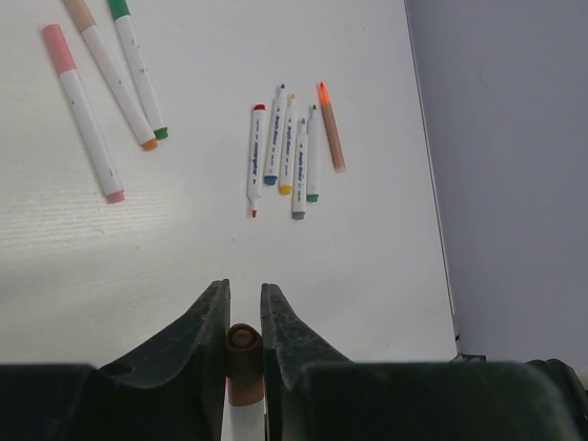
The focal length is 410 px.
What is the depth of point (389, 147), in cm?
58.0
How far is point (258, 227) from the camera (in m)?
0.393
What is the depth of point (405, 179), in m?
0.606
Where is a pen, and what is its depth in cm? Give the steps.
Location: (56, 44)
Edges: (49, 25), (117, 201)
Span in the image = √((117 − 49)² + (201 − 25)²) = 189 px
True span ≈ 12.2 cm
Distance = focal length × true span / span in the image = 410 × 12.2 / 189 = 26.5 cm
